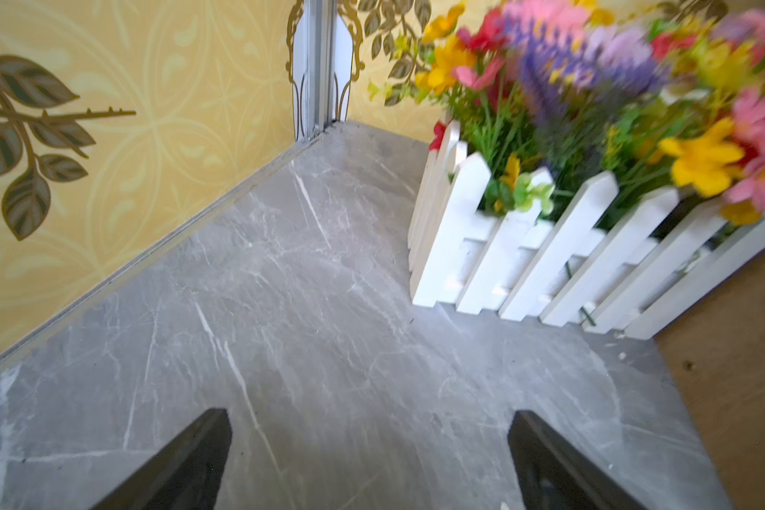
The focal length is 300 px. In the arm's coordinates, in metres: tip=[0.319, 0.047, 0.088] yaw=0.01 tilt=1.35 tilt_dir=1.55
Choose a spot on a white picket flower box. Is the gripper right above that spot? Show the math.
White picket flower box: at (535, 258)
Where the gripper would land: (341, 501)
Error right in the picture ~ 0.121 m
Error up in the picture ~ 0.116 m
Picture right, in the arm's axes = (cos(yaw), sin(yaw)) = (cos(0.01), sin(0.01)) = (1.000, 0.010)
Picture up, in the arm's axes = (-sin(yaw), cos(yaw)) = (-0.010, 1.000)
Move = error right * picture right + error up * picture up = 0.121 * (1.000, 0.010) + 0.116 * (-0.010, 1.000) = (0.120, 0.117) m
Target = tip + move = (0.319, 0.047) + (0.120, 0.117) = (0.439, 0.164) m
Length of the move = sqrt(0.120**2 + 0.117**2) = 0.168 m
Lined up (within 0.02 m)? 0.168 >= 0.02, so no
